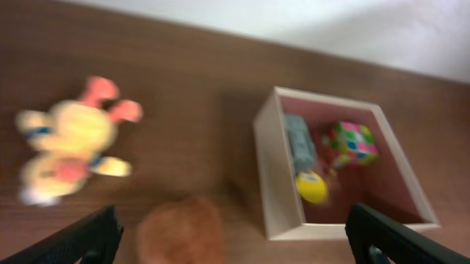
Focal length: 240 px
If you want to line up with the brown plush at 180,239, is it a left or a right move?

Left.

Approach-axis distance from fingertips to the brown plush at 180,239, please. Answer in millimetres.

About 74 millimetres.

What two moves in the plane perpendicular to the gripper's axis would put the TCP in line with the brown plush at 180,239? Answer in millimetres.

Left by 48 millimetres; down by 102 millimetres.

